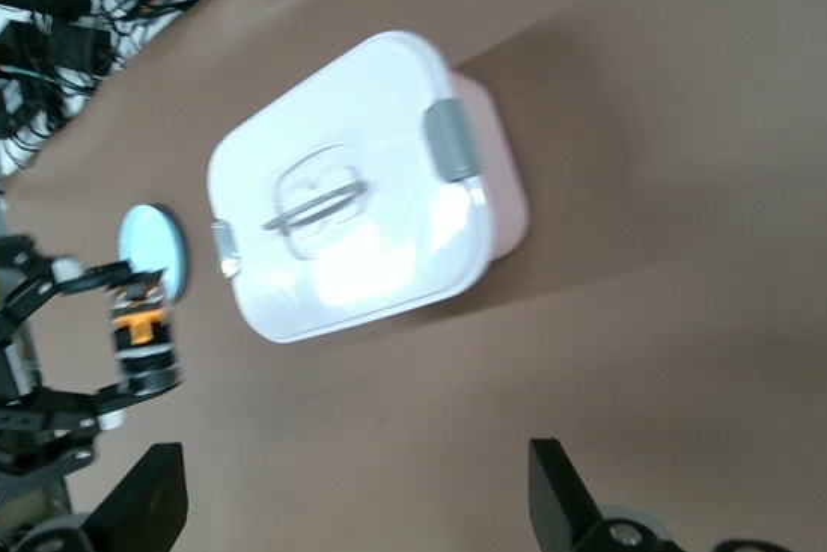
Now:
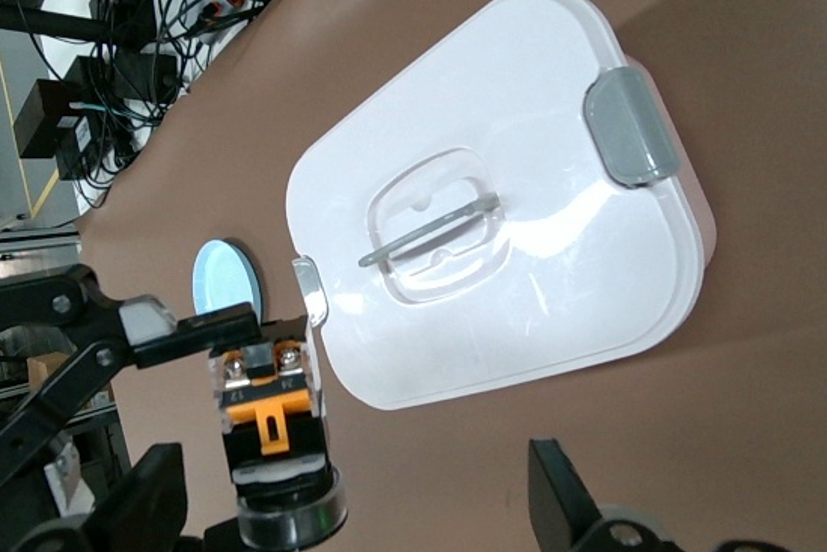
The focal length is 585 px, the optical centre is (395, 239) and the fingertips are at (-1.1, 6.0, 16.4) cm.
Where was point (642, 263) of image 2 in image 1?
[453, 234]
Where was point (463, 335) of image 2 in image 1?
[336, 285]
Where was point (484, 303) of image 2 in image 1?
[352, 261]
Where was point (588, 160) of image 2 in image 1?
[424, 161]
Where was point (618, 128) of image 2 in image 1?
[441, 141]
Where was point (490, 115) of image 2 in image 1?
[362, 122]
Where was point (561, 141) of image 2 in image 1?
[407, 146]
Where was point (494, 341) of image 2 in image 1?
[357, 290]
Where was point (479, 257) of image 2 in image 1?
[352, 226]
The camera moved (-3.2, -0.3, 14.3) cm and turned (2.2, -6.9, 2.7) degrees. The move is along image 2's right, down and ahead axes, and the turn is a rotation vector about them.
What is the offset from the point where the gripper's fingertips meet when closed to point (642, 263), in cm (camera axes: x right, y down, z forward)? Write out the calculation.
In image 1: (453, 234)
Lens distortion: small
With the camera's turn undone = (453, 234) rotated by (-2.2, 6.9, -2.7) degrees = (526, 252)
Shift in x = 526 − 642 = -116 px
Pixels from centre = 526 − 395 = 131 px
Depth = (focal length × move right − pixels from centre × move ahead) ÷ shift = (585 × (-3.2) − 131 × 14.3) ÷ (-116) = (-1872 − 1873.3) ÷ (-116) = -3745.3 ÷ (-116) = 32.3 cm
Right of the camera = (x − centre x) × depth ÷ focal length = (642 − 395) × 32.3 ÷ 585 = 13.6 cm
Down from the camera = (y − centre y) × depth ÷ focal length = (263 − 239) × 32.3 ÷ 585 = 1.3 cm
From the fingertips = (right, down, depth) − fingertips = (13.6, 1.3, 32.3) − (-1.1, 6.0, 16.4) = (14.7, -4.7, 15.9) cm
Between the fingers? no
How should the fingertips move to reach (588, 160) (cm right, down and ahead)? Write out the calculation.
In image 1: (424, 161)
Lens distortion: small
With the camera's turn undone = (424, 161) rotated by (-2.2, 6.9, -2.7) degrees = (492, 180)
Shift in x = 492 − 588 = -96 px
Pixels from centre = 492 − 395 = 97 px
Depth = (focal length × move right − pixels from centre × move ahead) ÷ shift = (585 × (-3.2) − 97 × 14.3) ÷ (-96) = (-1872 − 1387.1) ÷ (-96) = -3259.1 ÷ (-96) = 33.9 cm
Right of the camera = (x − centre x) × depth ÷ focal length = (588 − 395) × 33.9 ÷ 585 = 11.2 cm
Down from the camera = (y − centre y) × depth ÷ focal length = (160 − 239) × 33.9 ÷ 585 = -4.6 cm
From the fingertips = (right, down, depth) − fingertips = (11.2, -4.6, 33.9) − (-1.1, 6.0, 16.4) = (12.3, -10.6, 17.5) cm
Between the fingers? no
